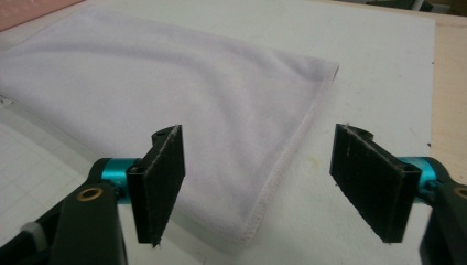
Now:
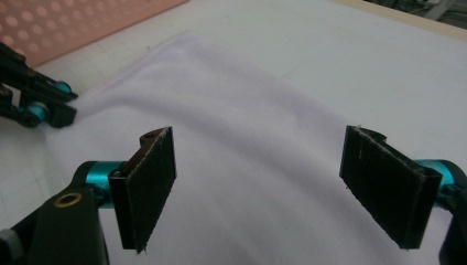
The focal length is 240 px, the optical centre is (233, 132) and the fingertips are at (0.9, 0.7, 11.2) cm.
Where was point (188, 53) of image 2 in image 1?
[93, 18]
